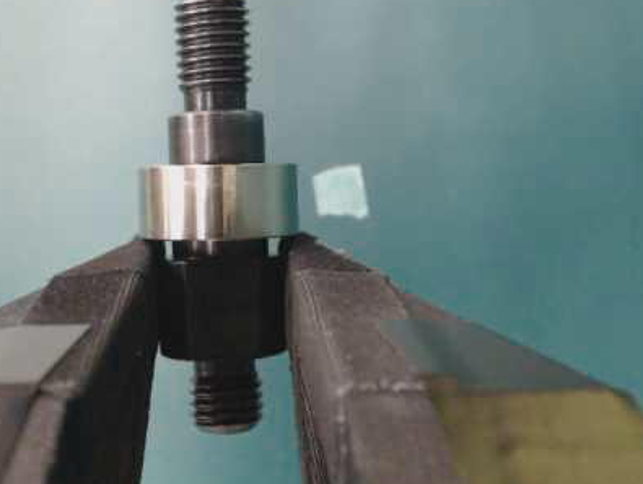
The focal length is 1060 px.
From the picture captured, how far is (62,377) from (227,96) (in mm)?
74

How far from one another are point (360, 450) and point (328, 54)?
0.527ft

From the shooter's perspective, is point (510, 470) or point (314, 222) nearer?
point (510, 470)

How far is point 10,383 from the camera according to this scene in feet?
0.26

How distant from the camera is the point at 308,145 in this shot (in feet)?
0.73

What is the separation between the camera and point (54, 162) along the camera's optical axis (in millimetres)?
224

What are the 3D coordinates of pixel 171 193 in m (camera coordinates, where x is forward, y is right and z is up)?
(0.145, -0.021, 0.007)

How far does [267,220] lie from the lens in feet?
0.48

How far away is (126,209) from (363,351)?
0.450 ft

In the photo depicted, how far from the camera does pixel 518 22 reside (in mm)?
226

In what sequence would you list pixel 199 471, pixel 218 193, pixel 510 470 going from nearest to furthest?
pixel 510 470
pixel 218 193
pixel 199 471

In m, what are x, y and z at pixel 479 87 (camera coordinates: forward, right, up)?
(0.224, 0.033, 0.032)

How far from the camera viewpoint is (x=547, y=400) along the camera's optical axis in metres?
0.08

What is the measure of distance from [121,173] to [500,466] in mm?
165

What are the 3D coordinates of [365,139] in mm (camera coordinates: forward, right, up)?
(223, 9, 21)

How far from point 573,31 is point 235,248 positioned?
112 mm

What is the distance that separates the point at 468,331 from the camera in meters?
0.10

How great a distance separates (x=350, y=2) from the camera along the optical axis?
8.90 inches

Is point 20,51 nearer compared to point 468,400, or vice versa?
point 468,400

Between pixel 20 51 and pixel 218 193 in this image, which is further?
pixel 20 51

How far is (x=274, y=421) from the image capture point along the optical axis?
8.33 inches

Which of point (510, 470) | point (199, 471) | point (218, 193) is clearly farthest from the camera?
point (199, 471)
